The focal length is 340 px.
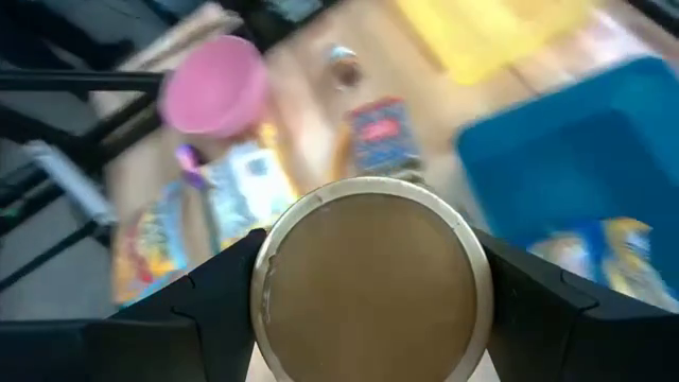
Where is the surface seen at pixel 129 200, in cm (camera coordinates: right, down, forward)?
(-32.7, 1.8, 54.2)

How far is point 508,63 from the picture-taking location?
1.329 feet

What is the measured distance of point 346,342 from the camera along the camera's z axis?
0.082 m

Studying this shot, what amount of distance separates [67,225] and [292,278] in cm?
224.7

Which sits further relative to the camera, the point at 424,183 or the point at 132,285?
the point at 132,285

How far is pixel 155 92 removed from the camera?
0.568 m

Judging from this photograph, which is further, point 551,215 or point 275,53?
point 275,53

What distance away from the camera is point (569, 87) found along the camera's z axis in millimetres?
312

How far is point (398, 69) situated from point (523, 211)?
0.768 ft

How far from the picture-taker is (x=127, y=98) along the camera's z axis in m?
0.615

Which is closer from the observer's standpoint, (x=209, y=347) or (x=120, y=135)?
(x=209, y=347)

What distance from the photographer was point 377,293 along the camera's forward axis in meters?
0.082

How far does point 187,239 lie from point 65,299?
1.662 metres

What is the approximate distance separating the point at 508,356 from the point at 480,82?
386mm

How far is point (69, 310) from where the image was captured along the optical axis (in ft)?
5.285

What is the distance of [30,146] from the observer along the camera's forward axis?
490mm

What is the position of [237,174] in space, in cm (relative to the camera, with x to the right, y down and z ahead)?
(-12.4, -1.8, 42.8)
